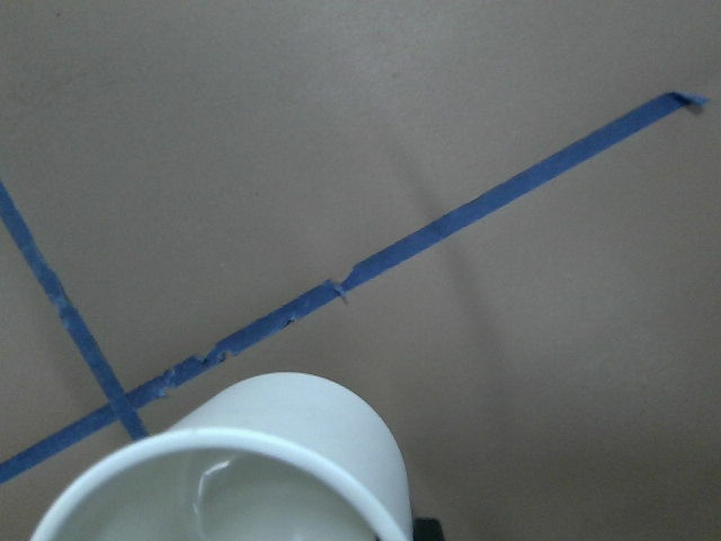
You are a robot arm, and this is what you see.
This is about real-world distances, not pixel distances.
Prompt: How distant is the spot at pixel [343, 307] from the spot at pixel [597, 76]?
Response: About 161 millimeters, straight-line.

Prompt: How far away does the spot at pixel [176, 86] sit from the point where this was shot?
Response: Looks like 254 millimeters.

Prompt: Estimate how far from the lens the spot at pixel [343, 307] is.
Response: 254 millimeters, roughly.

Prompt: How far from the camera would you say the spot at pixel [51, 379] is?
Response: Roughly 266 millimeters from the viewpoint.

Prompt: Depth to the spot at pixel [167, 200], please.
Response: About 257 millimeters.

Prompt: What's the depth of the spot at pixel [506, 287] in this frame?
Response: I'd say 249 millimeters.

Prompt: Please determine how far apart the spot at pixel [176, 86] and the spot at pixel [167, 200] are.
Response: About 56 millimeters.

